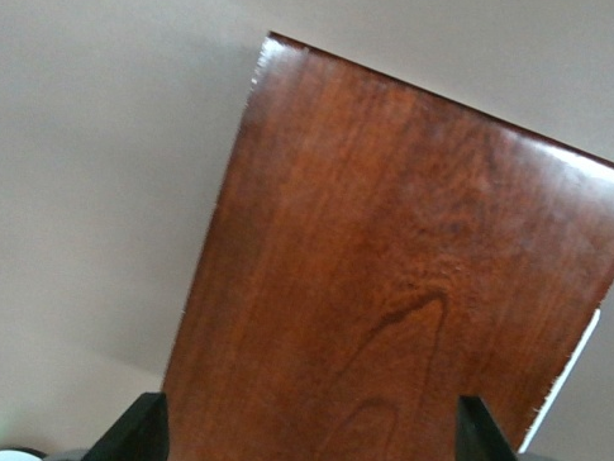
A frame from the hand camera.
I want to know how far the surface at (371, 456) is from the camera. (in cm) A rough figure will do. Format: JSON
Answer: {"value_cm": 35}
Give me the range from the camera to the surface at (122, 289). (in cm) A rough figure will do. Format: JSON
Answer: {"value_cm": 59}
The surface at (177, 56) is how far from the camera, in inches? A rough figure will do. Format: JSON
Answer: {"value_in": 20}
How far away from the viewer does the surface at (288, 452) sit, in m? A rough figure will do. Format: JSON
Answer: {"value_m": 0.36}
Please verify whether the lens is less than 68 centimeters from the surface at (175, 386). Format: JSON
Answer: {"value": true}
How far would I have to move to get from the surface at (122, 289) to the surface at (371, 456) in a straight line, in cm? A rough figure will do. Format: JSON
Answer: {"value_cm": 37}
